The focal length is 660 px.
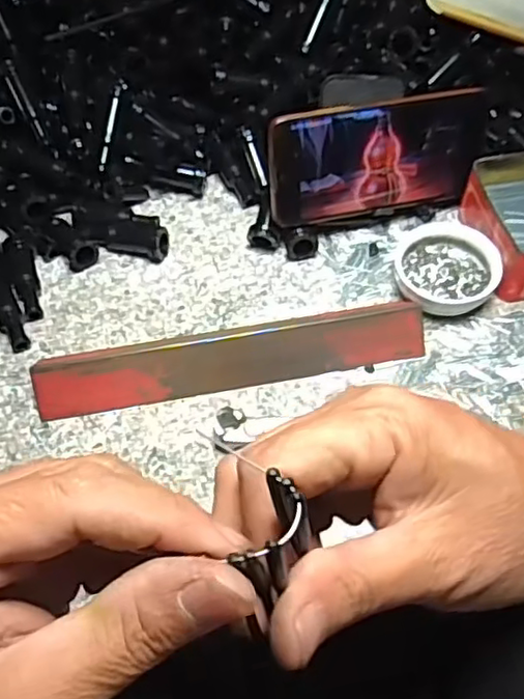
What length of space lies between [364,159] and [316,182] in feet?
0.127

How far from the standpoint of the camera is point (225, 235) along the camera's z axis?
1.737ft

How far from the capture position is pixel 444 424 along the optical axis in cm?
18.1

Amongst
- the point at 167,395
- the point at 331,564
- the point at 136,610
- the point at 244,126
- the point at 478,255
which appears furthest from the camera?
the point at 244,126

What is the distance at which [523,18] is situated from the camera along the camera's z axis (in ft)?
1.951

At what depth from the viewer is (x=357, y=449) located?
17.7 centimetres

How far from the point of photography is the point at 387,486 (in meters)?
0.182

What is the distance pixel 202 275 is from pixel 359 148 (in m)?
0.146

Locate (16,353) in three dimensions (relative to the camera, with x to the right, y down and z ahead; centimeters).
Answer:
(-17.3, 0.3, 46.4)

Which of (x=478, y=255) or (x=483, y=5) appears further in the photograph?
(x=483, y=5)

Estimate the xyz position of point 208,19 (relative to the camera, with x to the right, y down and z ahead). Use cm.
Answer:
(-4.1, -25.1, 52.3)

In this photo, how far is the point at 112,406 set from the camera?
1.417ft

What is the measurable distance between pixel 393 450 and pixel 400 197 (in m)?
0.374

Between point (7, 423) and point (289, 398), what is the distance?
18.7 cm

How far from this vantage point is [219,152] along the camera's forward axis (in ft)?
1.826

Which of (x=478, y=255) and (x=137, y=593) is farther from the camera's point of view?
(x=478, y=255)

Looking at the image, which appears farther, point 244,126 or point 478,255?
point 244,126

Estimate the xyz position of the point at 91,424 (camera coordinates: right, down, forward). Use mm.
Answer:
(-112, 50, 430)

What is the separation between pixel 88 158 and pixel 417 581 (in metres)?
0.446

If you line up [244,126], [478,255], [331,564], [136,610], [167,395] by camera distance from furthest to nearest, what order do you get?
[244,126] → [478,255] → [167,395] → [331,564] → [136,610]

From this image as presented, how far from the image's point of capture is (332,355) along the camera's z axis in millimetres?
447

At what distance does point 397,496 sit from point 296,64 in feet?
1.458

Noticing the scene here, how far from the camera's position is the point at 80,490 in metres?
0.140
